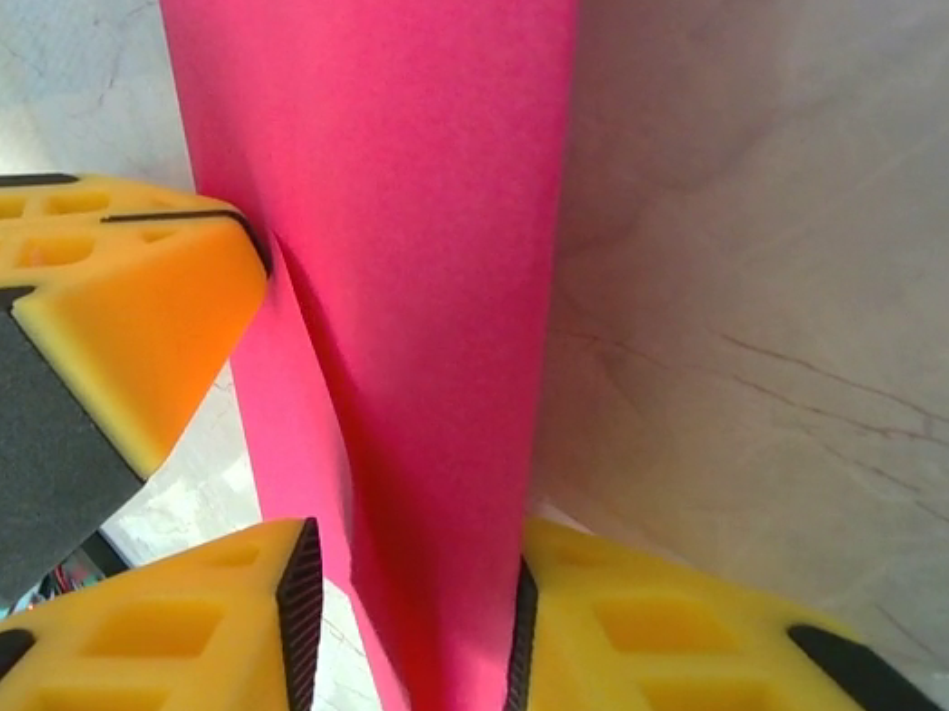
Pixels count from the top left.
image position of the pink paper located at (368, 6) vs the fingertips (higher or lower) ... higher
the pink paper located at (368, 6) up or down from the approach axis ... up
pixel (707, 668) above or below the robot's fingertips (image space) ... below
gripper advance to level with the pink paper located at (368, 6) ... 1.9 cm
